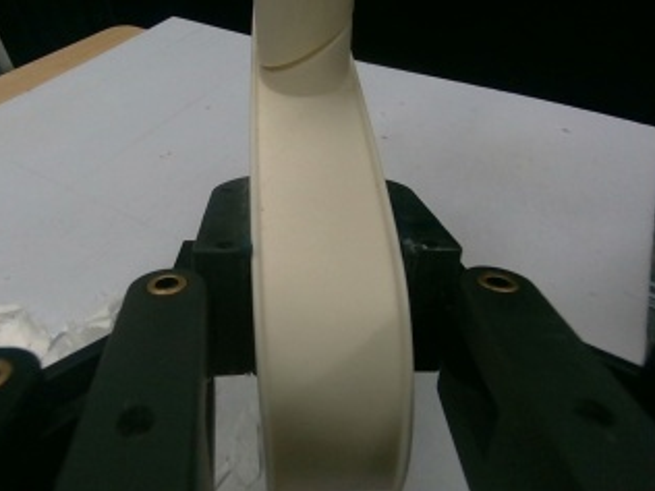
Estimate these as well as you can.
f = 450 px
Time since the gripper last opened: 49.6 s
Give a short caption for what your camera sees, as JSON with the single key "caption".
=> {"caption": "A long, smooth object held upright between two gripper fingers above a table"}
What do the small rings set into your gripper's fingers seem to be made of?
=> Metal, probably brass
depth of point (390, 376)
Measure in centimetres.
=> Roughly 7.4 centimeters.
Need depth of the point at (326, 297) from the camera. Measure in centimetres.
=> Roughly 7.6 centimeters.
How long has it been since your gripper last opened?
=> 49.6 s
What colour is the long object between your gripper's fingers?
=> Cream or off-white
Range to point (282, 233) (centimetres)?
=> Roughly 8.0 centimeters.
